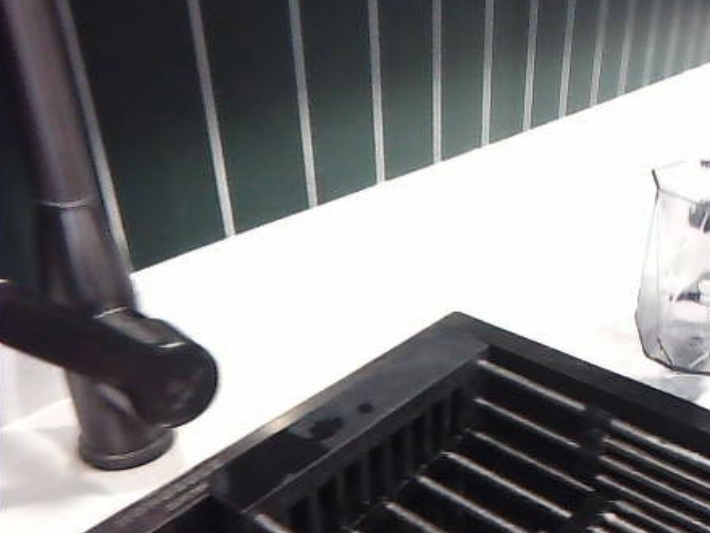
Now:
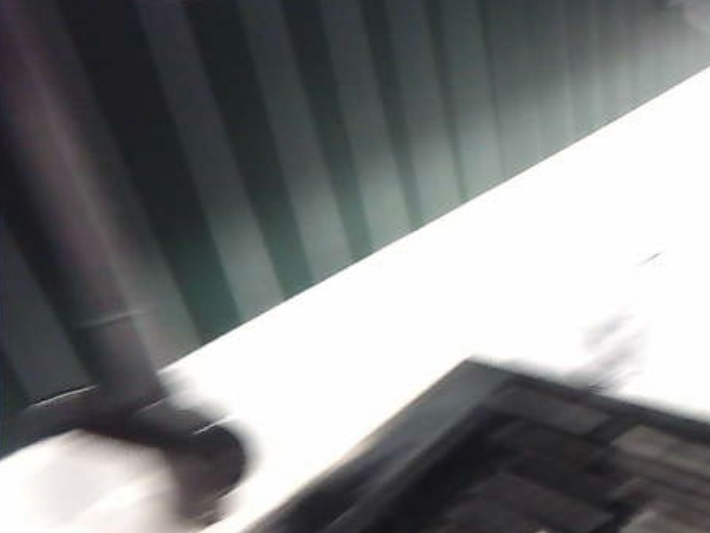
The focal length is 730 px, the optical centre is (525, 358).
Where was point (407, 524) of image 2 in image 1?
[369, 489]
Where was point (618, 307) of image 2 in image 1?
[609, 289]
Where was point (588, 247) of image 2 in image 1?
[578, 225]
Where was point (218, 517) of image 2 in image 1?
[157, 457]
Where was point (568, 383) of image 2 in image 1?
[558, 358]
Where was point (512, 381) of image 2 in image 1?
[495, 351]
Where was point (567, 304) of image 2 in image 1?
[555, 278]
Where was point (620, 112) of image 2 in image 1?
[618, 94]
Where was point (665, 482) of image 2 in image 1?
[653, 474]
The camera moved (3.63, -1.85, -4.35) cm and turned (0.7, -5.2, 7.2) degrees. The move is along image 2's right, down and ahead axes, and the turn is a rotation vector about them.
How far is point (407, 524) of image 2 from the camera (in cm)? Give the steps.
Same point in image 1: (369, 489)
Lens distortion: small
With the camera's turn undone = (369, 489) rotated by (-0.7, 5.2, -7.2) degrees = (455, 511)
Parallax in x = 455 − 407 = 48 px
Pixels from centre = 455 − 525 = -70 px
Depth = (focal length × move right − pixels from centre × move ahead) ÷ parallax = (730 × 3.63 − (-70) × (-4.35)) ÷ 48 = (2649.9 − 304.5) ÷ 48 = 2345.4 ÷ 48 = 48.9 cm
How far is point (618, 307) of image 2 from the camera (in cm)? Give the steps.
Same point in image 1: (609, 289)
Lens distortion: small
With the camera's turn undone = (609, 289) rotated by (-0.7, 5.2, -7.2) degrees = (668, 283)
Parallax in x = 668 − 618 = 50 px
Pixels from centre = 668 − 525 = 143 px
Depth = (focal length × move right − pixels from centre × move ahead) ÷ parallax = (730 × 3.63 − 143 × (-4.35)) ÷ 50 = (2649.9 − (-622.05)) ÷ 50 = 3271.95 ÷ 50 = 65.4 cm
